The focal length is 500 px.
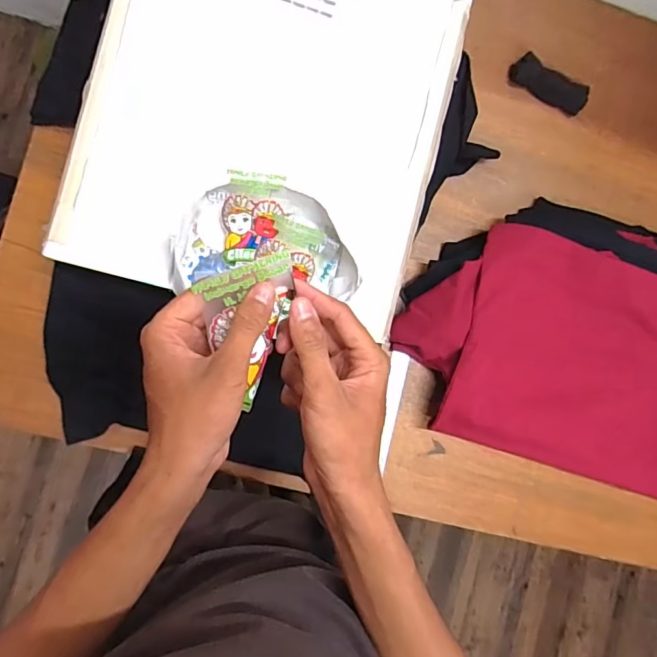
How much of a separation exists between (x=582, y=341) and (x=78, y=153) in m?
0.712

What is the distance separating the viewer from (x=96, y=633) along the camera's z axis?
30.5 centimetres

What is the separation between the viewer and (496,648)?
1.598m

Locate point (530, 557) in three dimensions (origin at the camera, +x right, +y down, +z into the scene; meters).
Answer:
(0.653, 0.739, 1.610)

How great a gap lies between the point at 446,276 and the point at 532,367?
186mm

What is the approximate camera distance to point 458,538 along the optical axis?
154.9cm

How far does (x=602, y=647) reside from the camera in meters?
1.648

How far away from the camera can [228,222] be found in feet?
1.751

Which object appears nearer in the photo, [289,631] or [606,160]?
[289,631]

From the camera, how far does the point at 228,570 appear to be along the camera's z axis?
1.222 ft

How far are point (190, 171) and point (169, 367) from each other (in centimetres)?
36.5

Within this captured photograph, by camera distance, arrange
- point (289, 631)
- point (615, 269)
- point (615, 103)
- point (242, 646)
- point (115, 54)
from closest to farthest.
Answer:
point (242, 646), point (289, 631), point (115, 54), point (615, 269), point (615, 103)

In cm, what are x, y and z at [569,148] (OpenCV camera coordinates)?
(38.9, -28.9, 80.4)

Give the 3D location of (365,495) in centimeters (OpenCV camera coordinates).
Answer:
(2.4, 10.7, 31.9)

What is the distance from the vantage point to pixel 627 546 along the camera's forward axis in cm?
82.2

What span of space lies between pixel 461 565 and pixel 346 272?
1345 millimetres

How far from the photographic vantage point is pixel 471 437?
2.441 ft

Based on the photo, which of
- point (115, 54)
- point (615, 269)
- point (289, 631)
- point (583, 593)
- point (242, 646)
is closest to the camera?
point (242, 646)

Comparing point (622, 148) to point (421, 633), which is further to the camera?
point (622, 148)

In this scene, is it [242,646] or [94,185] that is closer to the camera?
[242,646]

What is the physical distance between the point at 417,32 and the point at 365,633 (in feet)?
2.075

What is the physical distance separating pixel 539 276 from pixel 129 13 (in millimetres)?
614

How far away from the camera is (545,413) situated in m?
0.761
